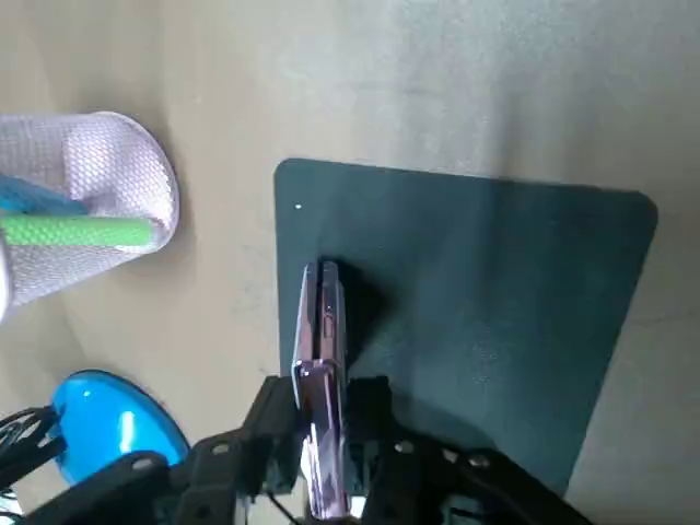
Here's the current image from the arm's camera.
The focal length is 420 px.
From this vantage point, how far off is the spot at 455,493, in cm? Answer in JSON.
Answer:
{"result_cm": 9.5}
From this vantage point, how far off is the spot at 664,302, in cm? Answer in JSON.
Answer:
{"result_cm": 16.9}
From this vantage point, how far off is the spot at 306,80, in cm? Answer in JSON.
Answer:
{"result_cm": 18.7}
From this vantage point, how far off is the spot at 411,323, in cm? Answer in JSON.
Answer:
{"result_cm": 21.1}
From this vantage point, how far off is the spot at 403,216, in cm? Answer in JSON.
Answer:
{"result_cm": 19.3}
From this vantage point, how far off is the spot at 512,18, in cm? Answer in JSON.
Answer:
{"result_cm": 15.2}
